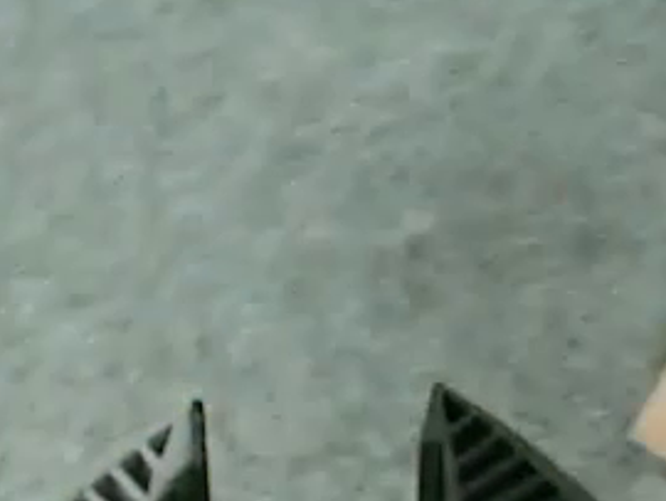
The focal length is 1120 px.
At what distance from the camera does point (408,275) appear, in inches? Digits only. 12.5
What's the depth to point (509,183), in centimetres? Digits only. 32.4
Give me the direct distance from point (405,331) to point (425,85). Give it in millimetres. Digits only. 75
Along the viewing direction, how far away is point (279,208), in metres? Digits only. 0.326
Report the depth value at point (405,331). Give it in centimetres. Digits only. 31.2
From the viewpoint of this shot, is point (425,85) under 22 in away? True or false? true
